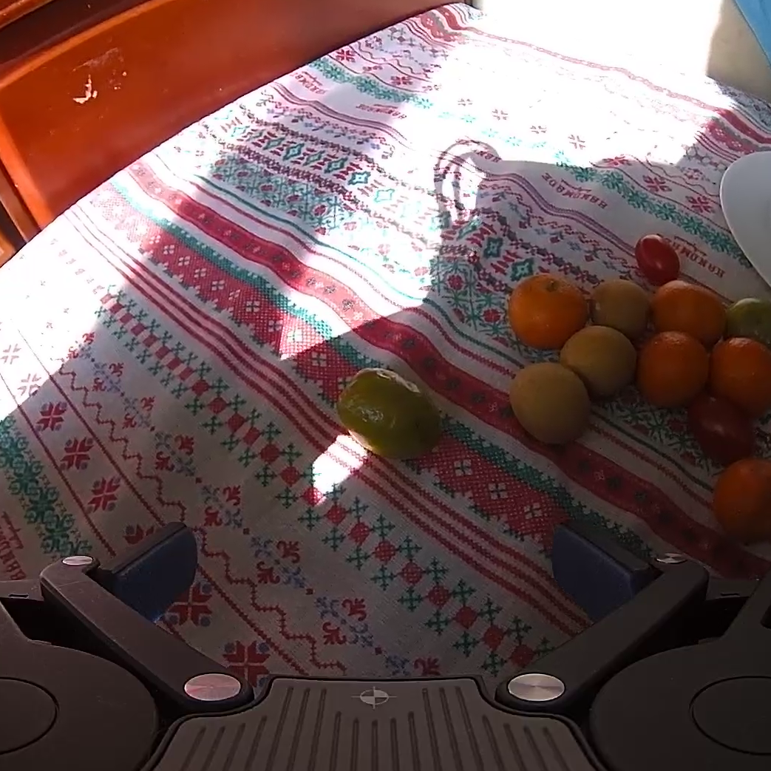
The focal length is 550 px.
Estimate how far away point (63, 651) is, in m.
0.062
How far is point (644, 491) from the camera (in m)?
0.174
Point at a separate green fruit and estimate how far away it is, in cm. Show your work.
Position in the image: (384, 412)
Edges: (347, 386), (433, 446)
Apparent span = √((433 - 347)² + (446 - 386)²) = 105 px
True span ≈ 3.5 cm
Distance from the camera = focal length × true span / apparent span = 550 × 3.5 / 105 = 18.3 cm
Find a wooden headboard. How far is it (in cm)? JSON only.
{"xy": [85, 55], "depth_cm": 24.3}
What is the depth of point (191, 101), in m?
0.315
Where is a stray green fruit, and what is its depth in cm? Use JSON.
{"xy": [754, 318], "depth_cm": 18.4}
